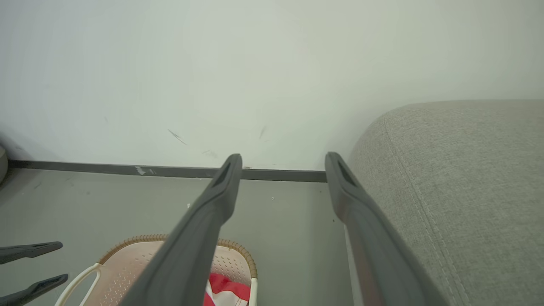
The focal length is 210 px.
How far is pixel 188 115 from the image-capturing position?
20.69 inches

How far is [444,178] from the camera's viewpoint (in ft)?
0.614

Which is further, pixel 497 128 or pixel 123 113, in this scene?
pixel 123 113

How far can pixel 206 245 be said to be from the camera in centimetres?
6.9

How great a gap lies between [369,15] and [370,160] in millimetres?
240

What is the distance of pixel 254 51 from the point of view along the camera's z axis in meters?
0.400

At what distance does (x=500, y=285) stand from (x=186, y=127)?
58.7cm

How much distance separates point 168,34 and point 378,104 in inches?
17.40

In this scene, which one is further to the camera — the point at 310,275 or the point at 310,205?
the point at 310,205

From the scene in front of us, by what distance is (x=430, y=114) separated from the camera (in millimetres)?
260

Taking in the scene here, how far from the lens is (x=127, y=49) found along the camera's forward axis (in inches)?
17.00

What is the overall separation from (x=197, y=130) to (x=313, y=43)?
1.158ft

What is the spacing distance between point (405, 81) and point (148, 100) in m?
0.571

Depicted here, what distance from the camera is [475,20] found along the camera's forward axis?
31.2 centimetres

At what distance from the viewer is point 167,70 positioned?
0.451m

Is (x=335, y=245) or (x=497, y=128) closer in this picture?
(x=497, y=128)

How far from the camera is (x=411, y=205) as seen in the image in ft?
0.634

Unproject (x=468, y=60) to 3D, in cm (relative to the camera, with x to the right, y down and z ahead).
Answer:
(34.3, -15.9, 35.2)

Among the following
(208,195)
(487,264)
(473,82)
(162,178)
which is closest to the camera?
(208,195)

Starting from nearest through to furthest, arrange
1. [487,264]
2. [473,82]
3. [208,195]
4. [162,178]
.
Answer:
[208,195] < [487,264] < [473,82] < [162,178]

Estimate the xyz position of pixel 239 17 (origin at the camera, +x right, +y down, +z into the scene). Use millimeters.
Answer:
(-57, -235, 364)

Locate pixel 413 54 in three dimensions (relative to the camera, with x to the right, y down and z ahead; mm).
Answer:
(248, -170, 361)

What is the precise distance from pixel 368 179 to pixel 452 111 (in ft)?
0.442
